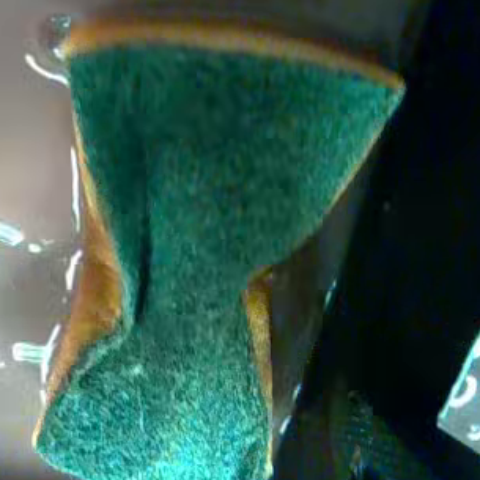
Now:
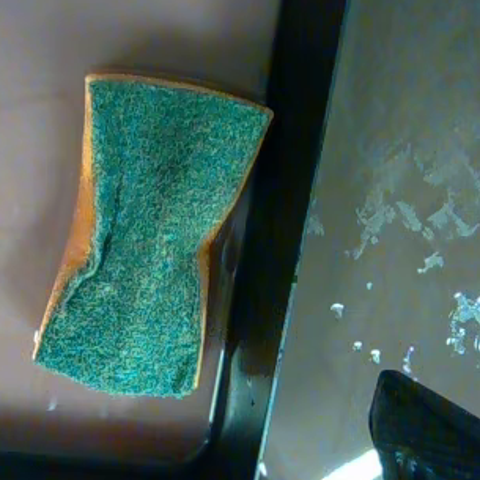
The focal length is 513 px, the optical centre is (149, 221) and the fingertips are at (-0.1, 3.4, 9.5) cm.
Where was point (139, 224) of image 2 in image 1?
[173, 285]
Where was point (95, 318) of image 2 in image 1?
[118, 405]
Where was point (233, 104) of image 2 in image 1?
[336, 79]
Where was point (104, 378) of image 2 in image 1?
out of view
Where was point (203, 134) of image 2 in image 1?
[279, 141]
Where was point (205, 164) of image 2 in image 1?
[280, 193]
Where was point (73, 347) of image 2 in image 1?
[86, 440]
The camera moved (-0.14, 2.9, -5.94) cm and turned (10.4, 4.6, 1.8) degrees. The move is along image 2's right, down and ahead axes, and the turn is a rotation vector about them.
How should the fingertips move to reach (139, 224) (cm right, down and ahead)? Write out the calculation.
Match in image 1: (173, 285)
Lens distortion: small
Without the rotation = (173, 285) rotated by (-10.4, -4.6, -1.8) degrees = (135, 383)
Disparity in y = 383 - 224 = 159 px
Pixels from centre = 383 - 221 = 162 px
Depth = (focal length × move down - pixels from centre × move ahead) / disparity = (513 × 2.9 - 162 × (-5.94)) / 159 = (1487.7 - (-962.28)) / 159 = 2449.98 / 159 = 15.4 cm
Right of the camera = (x - centre x) × depth / focal length = (139 - 149) × 15.4 / 513 = -0.3 cm
Down from the camera = (y - centre y) × depth / focal length = (224 - 221) × 15.4 / 513 = 0.1 cm
From the fingertips = (right, down, depth) - fingertips = (-0.3, 0.1, 15.4) - (-0.1, 3.4, 9.5) = (-0.2, -3.3, 5.9) cm
Between the fingers? no
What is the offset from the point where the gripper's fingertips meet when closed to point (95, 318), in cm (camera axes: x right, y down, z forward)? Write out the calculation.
Match in image 1: (118, 405)
Lens distortion: small
Without the rotation = (118, 405) rotated by (-10.4, -4.6, -1.8) degrees = (80, 523)
Disparity in y = 523 - 318 = 205 px
Pixels from centre = 523 - 221 = 302 px
Depth = (focal length × move down - pixels from centre × move ahead) / disparity = (513 × 2.9 - 302 × (-5.94)) / 205 = (1487.7 - (-1793.88)) / 205 = 3281.58 / 205 = 16.0 cm
Right of the camera = (x - centre x) × depth / focal length = (95 - 149) × 16.0 / 513 = -1.7 cm
Down from the camera = (y - centre y) × depth / focal length = (318 - 221) × 16.0 / 513 = 3.0 cm
From the fingertips = (right, down, depth) - fingertips = (-1.7, 3.0, 16.0) - (-0.1, 3.4, 9.5) = (-1.6, -0.4, 6.5) cm
Between the fingers? no
